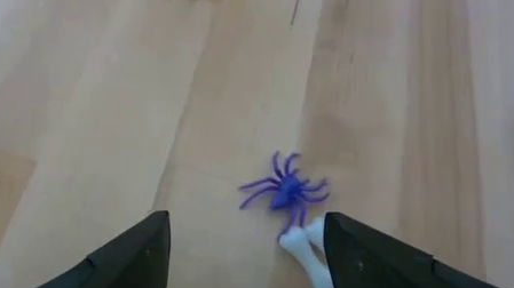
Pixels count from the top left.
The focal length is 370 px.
Q: how much do we translate the arm in the plane normal to the approach direction to target the white bone near (308, 257)
Use mm.
A: 22 to the right / 19 down
Q: How far in front of the tool tip does the white bone near (308, 257) sit along the approach axis, ignoring sideways offset, in mm?
A: 14
